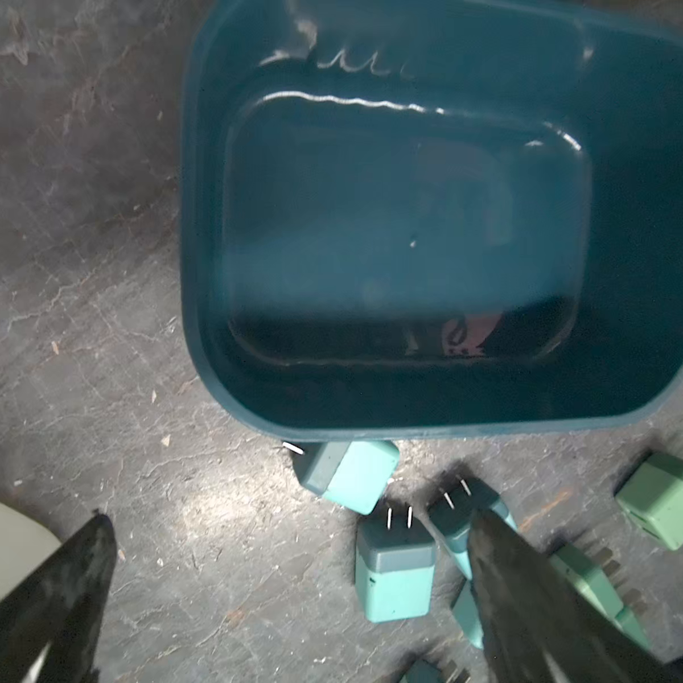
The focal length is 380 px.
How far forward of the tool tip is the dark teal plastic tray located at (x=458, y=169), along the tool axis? 170 mm.
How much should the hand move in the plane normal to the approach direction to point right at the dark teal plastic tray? Right: 97 mm, up: 68 mm.
